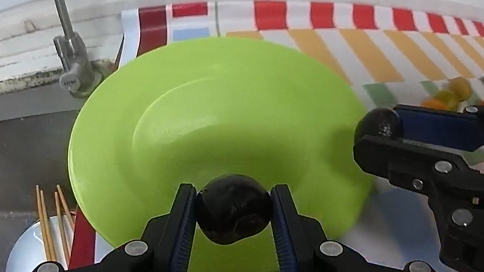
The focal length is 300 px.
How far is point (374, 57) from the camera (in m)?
0.307
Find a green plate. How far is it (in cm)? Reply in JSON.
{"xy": [164, 137], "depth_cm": 21.4}
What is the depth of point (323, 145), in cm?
20.5
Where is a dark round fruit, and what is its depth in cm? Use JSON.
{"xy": [235, 215], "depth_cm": 10.5}
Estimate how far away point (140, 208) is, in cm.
16.6
